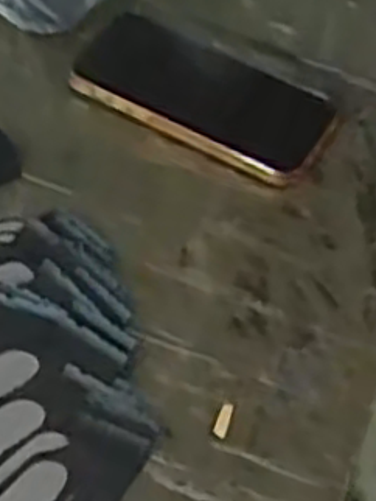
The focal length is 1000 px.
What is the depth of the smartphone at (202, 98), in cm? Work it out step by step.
Opposite edges: (83, 47), (317, 152)
Physical size across the line of sight ≈ 14.9 cm
Apparent size = √((317 - 83)² + (152 - 47)²) = 256 px
Distance = focal length · physical size / apparent size = 1000 · 14.9 / 256 = 58.2 cm
